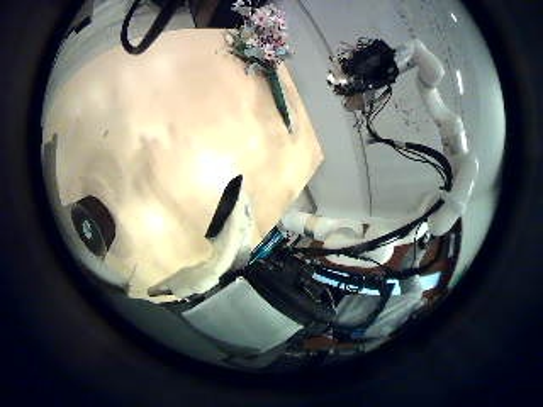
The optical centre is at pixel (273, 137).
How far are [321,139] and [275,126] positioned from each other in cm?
80.1

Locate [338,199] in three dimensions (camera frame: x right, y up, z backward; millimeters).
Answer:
(766, -727, -1321)

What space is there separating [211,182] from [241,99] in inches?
10.57

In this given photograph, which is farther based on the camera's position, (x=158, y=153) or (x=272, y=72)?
(x=272, y=72)

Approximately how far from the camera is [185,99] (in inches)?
11.23

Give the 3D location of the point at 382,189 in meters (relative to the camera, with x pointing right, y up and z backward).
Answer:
(1.038, -0.490, -0.924)

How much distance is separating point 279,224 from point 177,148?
0.464 m

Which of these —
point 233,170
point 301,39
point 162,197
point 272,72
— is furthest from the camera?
point 301,39

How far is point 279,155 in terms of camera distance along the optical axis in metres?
0.478

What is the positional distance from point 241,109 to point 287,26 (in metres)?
0.980

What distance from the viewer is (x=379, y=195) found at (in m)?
0.969

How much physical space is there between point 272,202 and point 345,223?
0.858ft

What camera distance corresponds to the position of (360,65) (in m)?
0.263

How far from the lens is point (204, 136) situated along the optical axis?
12.14 inches

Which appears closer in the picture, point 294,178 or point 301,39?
point 294,178

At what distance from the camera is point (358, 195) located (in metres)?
1.128

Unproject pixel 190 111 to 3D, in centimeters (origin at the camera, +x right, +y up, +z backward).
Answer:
(-21.3, 6.8, -29.2)

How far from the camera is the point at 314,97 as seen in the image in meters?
1.024

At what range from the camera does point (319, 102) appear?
1016 mm

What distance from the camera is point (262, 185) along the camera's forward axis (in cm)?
40.4

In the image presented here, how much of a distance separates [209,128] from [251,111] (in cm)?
15.8

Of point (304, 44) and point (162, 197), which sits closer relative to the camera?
point (162, 197)

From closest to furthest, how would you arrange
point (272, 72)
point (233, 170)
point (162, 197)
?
point (162, 197) < point (233, 170) < point (272, 72)
